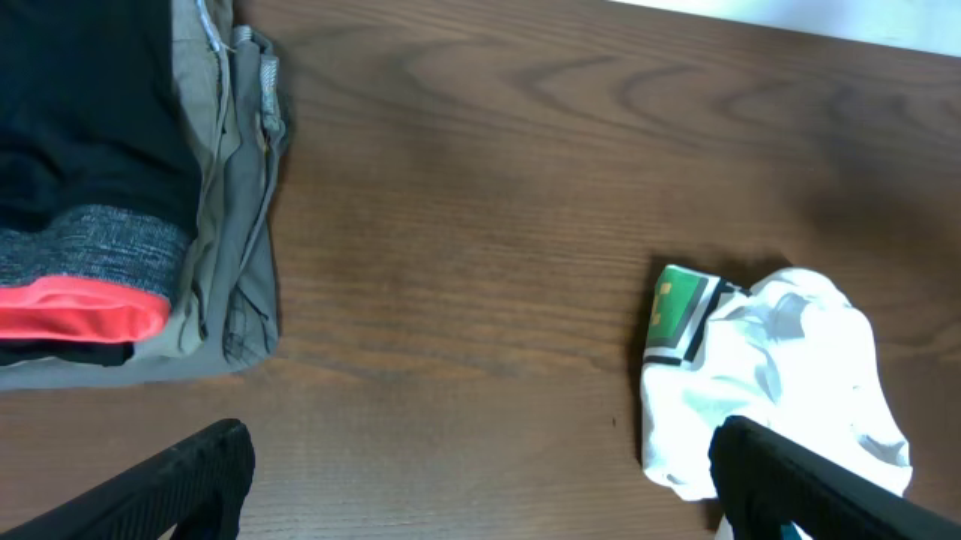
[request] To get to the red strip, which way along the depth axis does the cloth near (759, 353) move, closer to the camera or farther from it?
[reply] closer
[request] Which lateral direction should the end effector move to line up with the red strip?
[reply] left
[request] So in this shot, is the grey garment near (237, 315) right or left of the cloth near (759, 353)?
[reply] left
